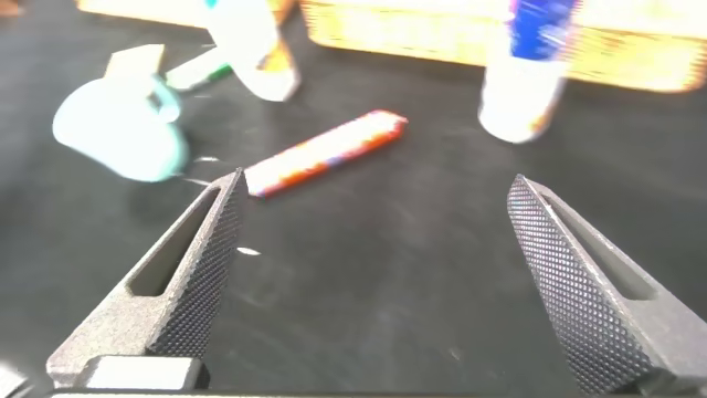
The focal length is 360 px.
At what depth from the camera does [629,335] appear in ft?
0.238

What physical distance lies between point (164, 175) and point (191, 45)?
23.3cm

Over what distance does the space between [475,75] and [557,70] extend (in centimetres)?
12.7

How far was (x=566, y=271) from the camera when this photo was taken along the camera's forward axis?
95mm

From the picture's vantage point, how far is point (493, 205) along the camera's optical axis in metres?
0.318

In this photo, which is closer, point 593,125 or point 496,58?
point 496,58

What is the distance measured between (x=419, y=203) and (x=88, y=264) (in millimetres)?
363

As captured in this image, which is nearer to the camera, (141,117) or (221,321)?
(221,321)

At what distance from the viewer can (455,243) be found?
311 mm

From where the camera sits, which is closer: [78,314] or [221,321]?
[221,321]

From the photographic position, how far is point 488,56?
1.208 ft

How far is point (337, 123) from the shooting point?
0.397 m

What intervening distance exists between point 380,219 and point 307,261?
7.9cm

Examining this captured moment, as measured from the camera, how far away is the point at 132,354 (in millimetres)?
69

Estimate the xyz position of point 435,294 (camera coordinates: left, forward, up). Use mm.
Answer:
(-70, 297, -76)

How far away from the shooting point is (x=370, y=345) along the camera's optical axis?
292 mm

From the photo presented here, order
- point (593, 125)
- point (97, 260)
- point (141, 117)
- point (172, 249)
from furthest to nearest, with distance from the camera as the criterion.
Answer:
point (97, 260), point (141, 117), point (593, 125), point (172, 249)

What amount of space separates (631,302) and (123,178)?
494 mm

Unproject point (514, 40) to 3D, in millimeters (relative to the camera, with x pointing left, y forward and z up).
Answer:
(-113, 246, 112)

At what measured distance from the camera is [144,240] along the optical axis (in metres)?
0.389

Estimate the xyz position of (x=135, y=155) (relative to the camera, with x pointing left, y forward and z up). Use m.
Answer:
(0.221, 0.366, 0.049)

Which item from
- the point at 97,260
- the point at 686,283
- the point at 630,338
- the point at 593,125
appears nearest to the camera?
the point at 630,338

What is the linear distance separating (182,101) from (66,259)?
23.2cm
